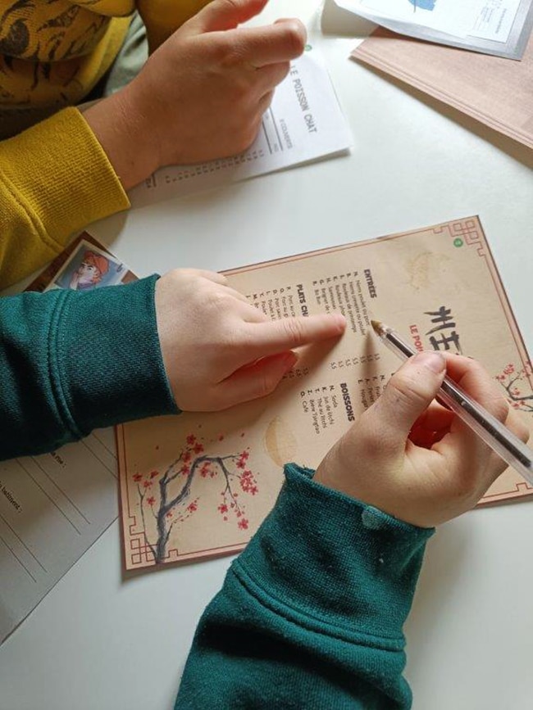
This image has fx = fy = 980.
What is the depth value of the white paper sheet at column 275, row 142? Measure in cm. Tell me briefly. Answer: Close to 75.8 cm.
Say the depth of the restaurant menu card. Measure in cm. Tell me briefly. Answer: 68.3 cm.
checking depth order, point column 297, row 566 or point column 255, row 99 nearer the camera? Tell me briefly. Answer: Point column 297, row 566 is the nearer one.
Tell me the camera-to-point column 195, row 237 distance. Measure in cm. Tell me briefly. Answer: 73.9 cm, roughly.
